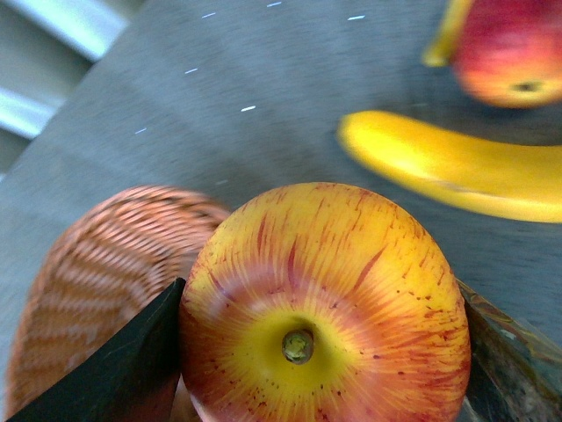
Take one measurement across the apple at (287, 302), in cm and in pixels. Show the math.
True size ≈ 6.4 cm
Edge pixels: (181, 302), (463, 302)
Size in the image = 463 - 181 = 282 px
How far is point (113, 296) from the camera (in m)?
0.280
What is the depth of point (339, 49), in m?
0.293
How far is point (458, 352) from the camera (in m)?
0.070
